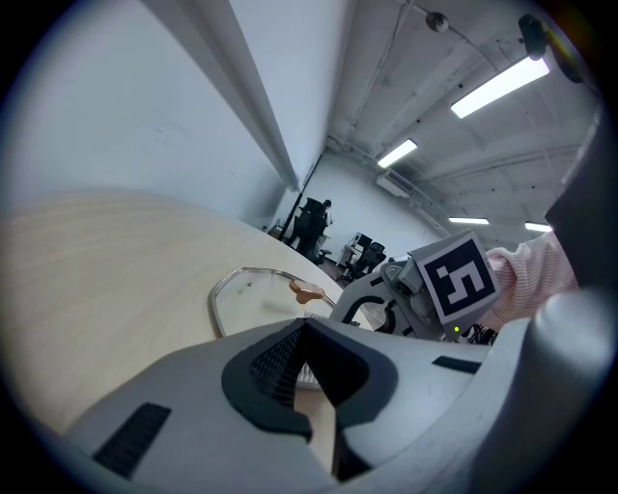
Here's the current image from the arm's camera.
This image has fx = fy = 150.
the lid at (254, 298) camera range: 27cm
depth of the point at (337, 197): 419cm
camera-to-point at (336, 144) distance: 346cm
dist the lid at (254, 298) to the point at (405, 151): 317cm
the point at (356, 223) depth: 428cm
